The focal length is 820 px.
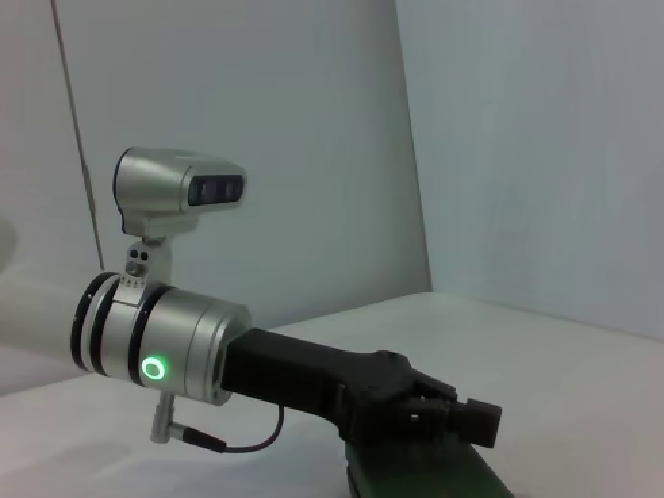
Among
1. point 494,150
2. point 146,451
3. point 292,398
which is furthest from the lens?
point 494,150

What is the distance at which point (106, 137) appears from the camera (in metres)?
0.830

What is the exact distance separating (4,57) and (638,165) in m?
0.577

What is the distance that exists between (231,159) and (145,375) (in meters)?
0.473

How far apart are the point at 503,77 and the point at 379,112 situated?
21.0cm

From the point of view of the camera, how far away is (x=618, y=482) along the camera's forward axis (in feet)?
1.561

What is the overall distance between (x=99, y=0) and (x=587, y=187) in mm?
497

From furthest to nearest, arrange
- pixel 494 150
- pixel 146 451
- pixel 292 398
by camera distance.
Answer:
pixel 494 150, pixel 146 451, pixel 292 398

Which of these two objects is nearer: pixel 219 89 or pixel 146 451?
pixel 146 451

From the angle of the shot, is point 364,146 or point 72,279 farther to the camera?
point 364,146

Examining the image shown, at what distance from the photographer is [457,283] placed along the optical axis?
3.169 ft

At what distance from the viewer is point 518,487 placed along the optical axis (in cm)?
48.7

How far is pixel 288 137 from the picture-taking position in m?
0.931

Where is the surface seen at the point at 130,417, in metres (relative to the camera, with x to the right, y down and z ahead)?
(-0.174, 0.145, 0.706)

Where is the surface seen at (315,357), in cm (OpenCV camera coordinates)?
(-0.9, 6.1, 45.9)

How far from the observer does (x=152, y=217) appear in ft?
1.536

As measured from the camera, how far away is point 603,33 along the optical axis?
2.218 feet

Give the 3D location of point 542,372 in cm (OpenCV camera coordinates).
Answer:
(16.9, 9.9, 66.5)

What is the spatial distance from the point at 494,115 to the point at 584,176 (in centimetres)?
13.9

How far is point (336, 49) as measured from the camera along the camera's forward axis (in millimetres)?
942

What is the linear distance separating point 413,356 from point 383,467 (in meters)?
0.315

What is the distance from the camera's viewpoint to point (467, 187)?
35.67 inches

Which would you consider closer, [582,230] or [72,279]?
[72,279]
